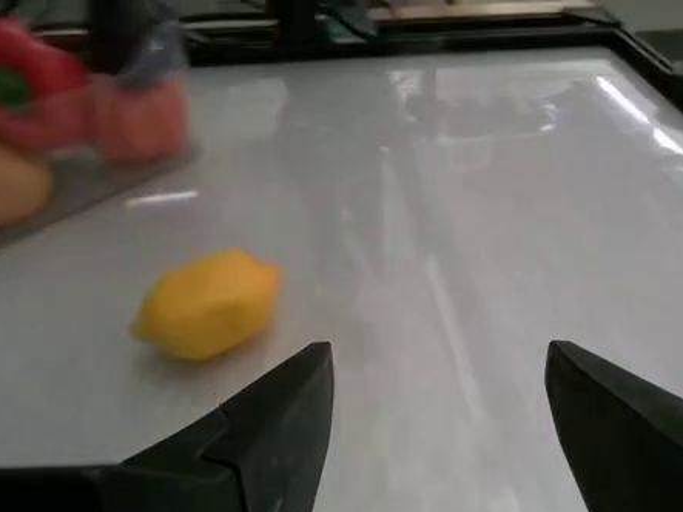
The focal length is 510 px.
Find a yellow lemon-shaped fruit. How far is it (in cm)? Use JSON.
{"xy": [208, 307], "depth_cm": 24.2}
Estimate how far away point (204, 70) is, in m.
0.525
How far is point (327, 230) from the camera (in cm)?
34.5
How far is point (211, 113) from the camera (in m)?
0.461
